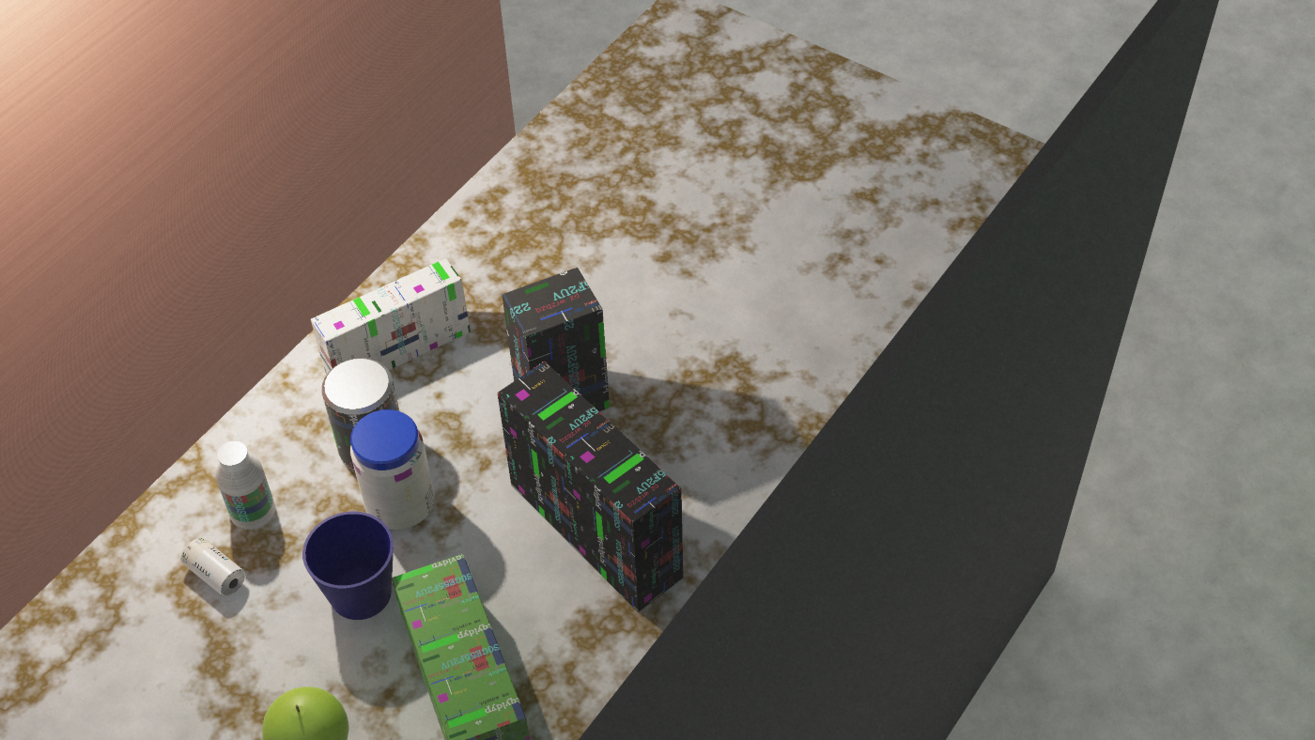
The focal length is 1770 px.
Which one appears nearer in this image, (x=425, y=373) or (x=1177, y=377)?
(x=425, y=373)

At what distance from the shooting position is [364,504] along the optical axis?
72.73 inches

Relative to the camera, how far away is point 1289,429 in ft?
9.80

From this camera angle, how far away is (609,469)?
170.1 cm

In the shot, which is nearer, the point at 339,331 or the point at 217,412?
the point at 339,331

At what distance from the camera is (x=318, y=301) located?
262.2cm

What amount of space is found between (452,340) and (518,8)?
1837 millimetres

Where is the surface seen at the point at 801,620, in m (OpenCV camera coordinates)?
(0.129, 0.224, 1.586)

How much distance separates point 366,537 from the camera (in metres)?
1.79

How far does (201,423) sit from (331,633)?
32.09 inches

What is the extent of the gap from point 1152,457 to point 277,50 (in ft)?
5.19

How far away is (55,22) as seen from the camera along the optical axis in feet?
6.36

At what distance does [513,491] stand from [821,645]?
38.7 cm

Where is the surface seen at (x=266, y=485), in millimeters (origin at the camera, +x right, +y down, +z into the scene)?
(-405, 119, 1837)

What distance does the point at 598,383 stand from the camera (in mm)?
1909

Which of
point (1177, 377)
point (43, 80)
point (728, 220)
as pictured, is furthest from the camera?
point (1177, 377)

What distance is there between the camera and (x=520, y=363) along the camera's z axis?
1874mm
